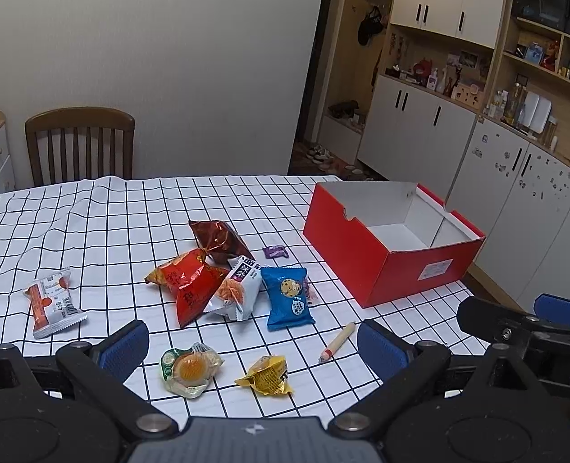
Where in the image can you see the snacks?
[230, 289]

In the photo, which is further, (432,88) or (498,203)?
(432,88)

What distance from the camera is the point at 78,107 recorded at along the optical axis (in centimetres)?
96.2

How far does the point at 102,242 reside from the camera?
47.8 cm

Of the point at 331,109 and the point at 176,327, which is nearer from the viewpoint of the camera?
the point at 176,327

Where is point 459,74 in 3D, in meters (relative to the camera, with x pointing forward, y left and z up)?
(2.087, -1.327, 1.174)

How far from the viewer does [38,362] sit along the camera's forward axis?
7.4cm

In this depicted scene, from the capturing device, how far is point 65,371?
0.232ft

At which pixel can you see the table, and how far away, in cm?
(32, 231), 45.4 cm

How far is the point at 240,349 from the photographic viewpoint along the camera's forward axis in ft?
1.241

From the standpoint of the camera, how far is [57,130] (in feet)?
3.219

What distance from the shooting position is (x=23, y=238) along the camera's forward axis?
43.3cm

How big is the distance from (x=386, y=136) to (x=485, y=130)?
85.3 centimetres

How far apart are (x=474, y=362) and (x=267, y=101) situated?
141.6 centimetres

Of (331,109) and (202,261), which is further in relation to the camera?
(331,109)

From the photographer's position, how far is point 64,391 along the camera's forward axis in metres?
0.074

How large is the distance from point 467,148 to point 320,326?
6.329ft

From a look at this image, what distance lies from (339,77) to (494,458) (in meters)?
3.299

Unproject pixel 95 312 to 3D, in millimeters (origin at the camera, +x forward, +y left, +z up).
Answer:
(364, 235, -100)
